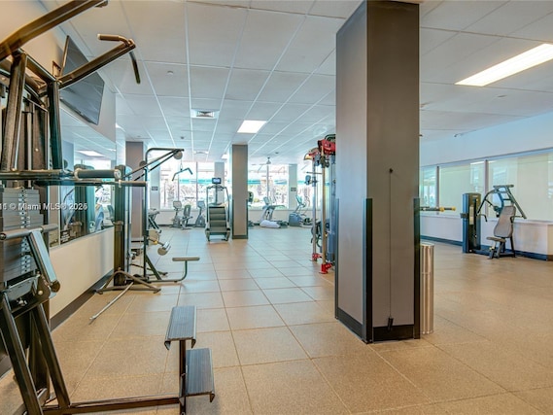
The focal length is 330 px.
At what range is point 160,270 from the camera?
6.00m

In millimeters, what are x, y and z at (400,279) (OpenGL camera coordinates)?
(1132, -655, -3015)

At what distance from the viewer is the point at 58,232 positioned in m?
3.33

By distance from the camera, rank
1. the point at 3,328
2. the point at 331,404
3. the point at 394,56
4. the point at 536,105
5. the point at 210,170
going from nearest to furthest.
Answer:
1. the point at 3,328
2. the point at 331,404
3. the point at 394,56
4. the point at 536,105
5. the point at 210,170

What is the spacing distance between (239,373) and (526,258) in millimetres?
7641

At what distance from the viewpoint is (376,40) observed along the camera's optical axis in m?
2.94

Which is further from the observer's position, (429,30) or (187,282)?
(187,282)

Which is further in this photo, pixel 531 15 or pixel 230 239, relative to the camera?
pixel 230 239

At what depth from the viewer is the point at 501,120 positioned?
7.48 metres

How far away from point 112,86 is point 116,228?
2.39 m

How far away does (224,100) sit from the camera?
609 cm

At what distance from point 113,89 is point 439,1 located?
485 centimetres

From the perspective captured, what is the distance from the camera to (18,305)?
1603 mm

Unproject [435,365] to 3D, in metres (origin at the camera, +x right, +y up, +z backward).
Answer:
(1.23, -1.22, -2.55)

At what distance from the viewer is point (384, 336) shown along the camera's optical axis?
9.77ft

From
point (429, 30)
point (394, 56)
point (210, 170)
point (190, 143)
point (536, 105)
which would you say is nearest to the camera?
point (394, 56)

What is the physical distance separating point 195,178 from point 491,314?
1445 centimetres

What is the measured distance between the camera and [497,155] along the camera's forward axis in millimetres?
8042

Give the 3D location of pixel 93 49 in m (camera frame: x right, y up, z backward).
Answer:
(-2.25, 1.95, -4.05)

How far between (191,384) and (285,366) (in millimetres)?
779

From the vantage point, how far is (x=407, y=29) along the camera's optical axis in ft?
9.91

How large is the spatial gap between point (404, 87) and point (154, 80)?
3.74 m
